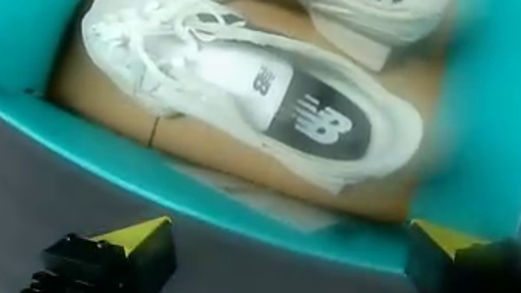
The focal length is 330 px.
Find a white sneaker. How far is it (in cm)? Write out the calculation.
Location: (179, 51)
Edges: (228, 132), (272, 34)
Size in pixels = √((272 - 228)² + (132 - 34)²) = 107 px
Real size ≈ 6.8 cm
Distance = focal length × real size / size in pixels = 330 × 6.8 / 107 = 21.0 cm
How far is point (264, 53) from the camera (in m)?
0.216
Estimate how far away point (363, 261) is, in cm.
14.2
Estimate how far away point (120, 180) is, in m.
0.136
